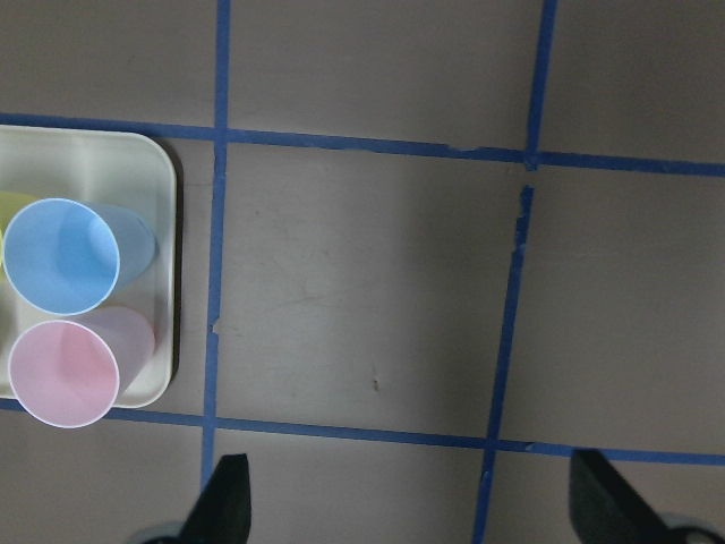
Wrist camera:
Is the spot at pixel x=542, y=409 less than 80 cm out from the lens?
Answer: Yes.
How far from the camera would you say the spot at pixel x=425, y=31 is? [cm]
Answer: The depth is 39.1 cm.
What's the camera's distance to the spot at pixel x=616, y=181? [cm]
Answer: Close to 40.8 cm.
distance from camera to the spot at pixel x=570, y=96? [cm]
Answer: 39.7 cm from the camera.
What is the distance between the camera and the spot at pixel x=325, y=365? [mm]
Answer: About 440 mm.
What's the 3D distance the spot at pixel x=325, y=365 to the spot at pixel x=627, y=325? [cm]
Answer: Around 24.9 cm, point to point.
